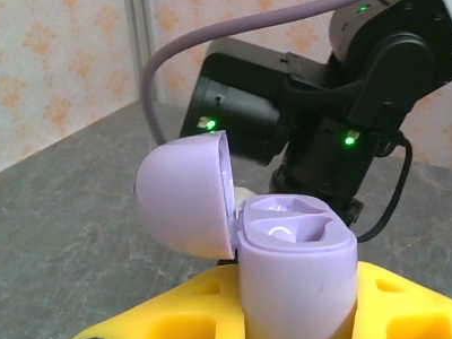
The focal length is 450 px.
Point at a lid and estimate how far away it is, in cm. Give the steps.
Pixel: (184, 182)
Edge pixels: (178, 139), (192, 255)
Size in the image = sqrt((192 - 178)^2 + (255 - 139)^2) = 117 px
Actual size ≈ 2.0 cm
Depth = focal length * actual size / size in the image = 450 * 2.0 / 117 = 7.7 cm
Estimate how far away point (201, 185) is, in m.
0.072
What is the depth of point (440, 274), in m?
0.487
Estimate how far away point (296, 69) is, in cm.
27.0
